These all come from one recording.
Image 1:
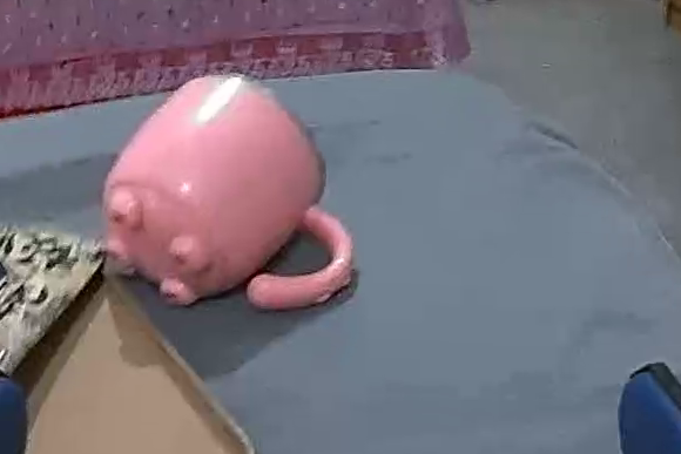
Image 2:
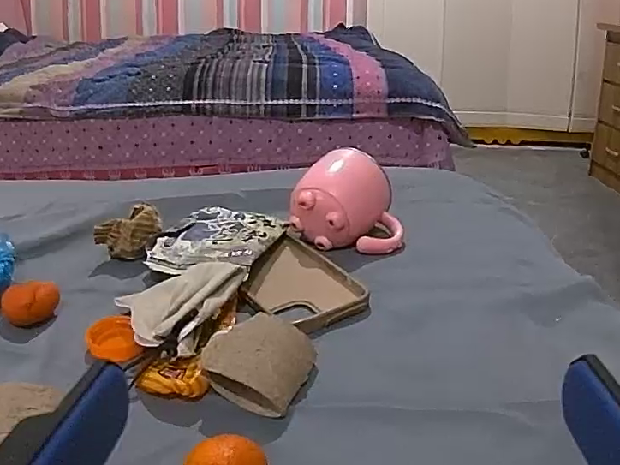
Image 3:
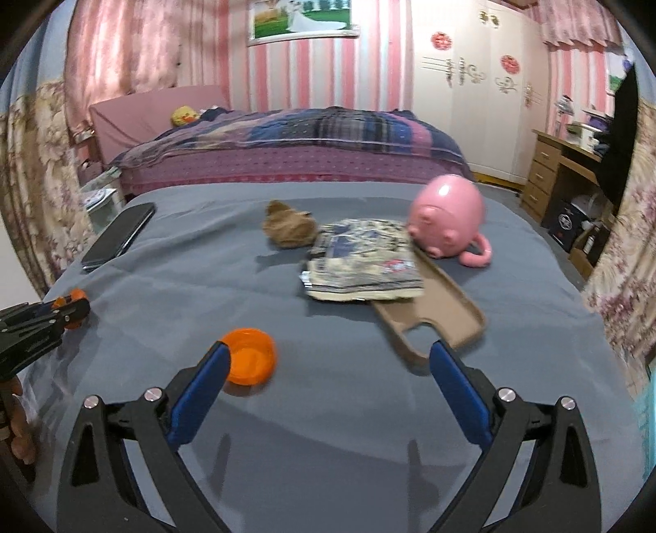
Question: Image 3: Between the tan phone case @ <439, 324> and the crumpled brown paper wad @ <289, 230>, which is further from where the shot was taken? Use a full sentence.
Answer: Of the crumpled brown paper wad @ <289, 230> and the tan phone case @ <439, 324>, the one farther from the camera is the crumpled brown paper wad.

